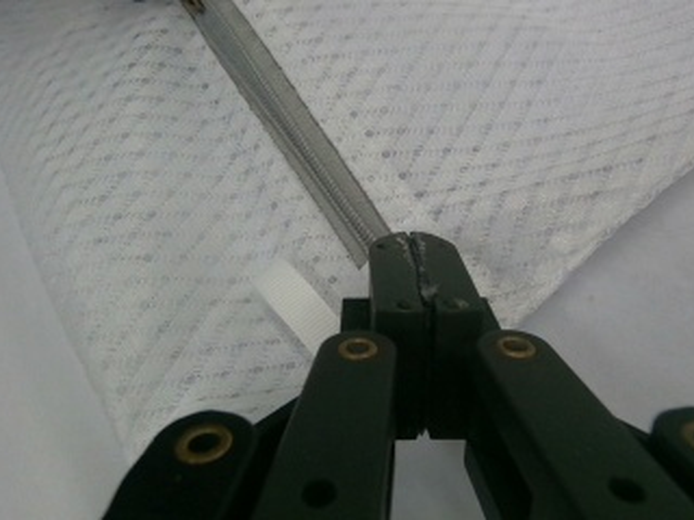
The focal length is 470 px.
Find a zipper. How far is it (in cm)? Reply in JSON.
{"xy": [241, 53], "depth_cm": 14.1}
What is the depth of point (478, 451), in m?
0.07
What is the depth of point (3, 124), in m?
0.15
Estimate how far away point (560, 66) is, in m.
0.13
